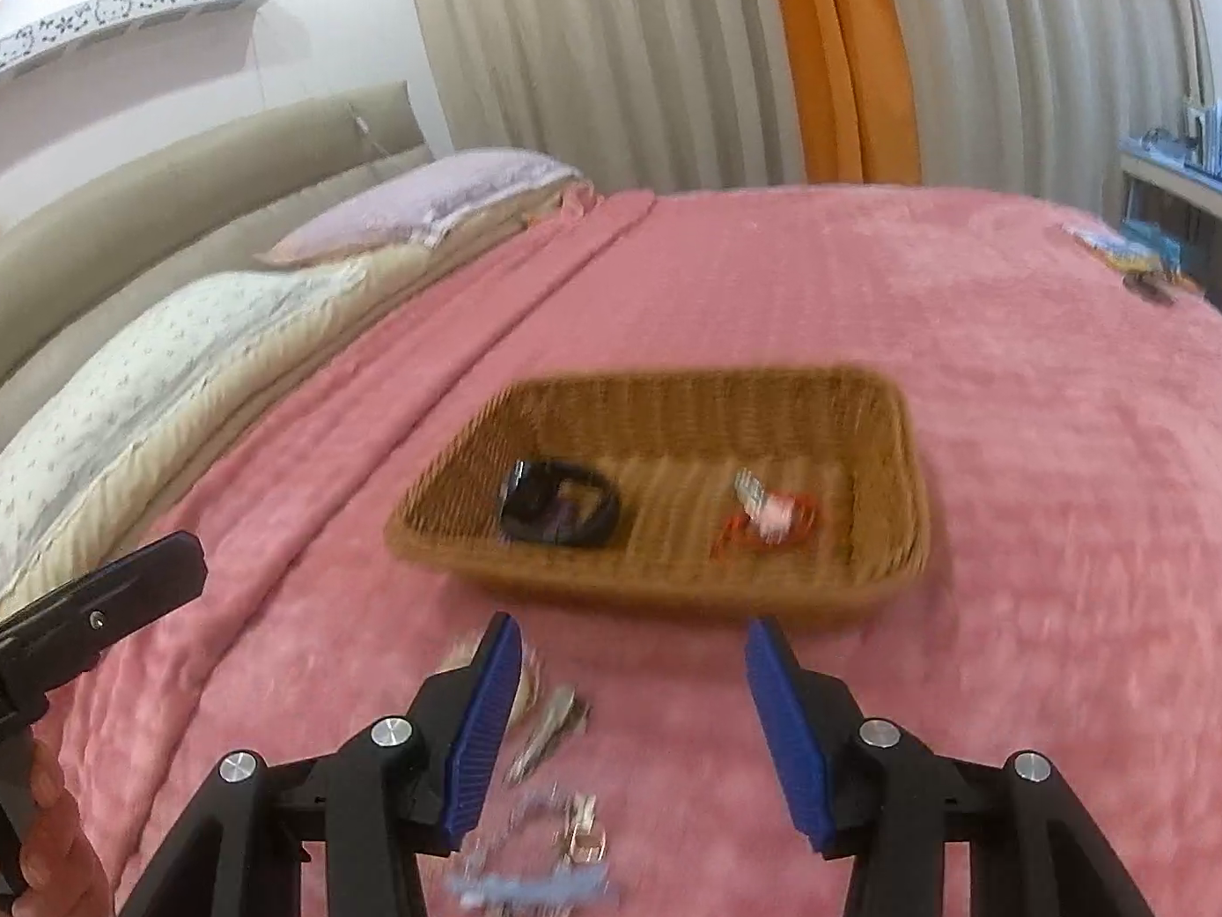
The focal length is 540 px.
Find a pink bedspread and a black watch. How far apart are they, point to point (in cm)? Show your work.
Pink bedspread: at (1079, 454), depth ≈ 29.3 cm
Black watch: at (562, 494), depth ≈ 33.2 cm
Gap in the image plane ≈ 36.4 cm
Depth gap = 33.2 - 29.3 = 3.9 cm
Total distance = √(gap in the image plane² + depth gap²) = √(36.4² + 3.9²) = 36.6 cm
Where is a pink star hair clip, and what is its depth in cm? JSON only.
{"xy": [767, 513], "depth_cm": 28.9}
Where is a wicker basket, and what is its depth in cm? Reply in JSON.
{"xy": [894, 454], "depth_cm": 25.6}
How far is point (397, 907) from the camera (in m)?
0.046
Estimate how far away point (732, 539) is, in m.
0.298
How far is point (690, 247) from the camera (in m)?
0.826
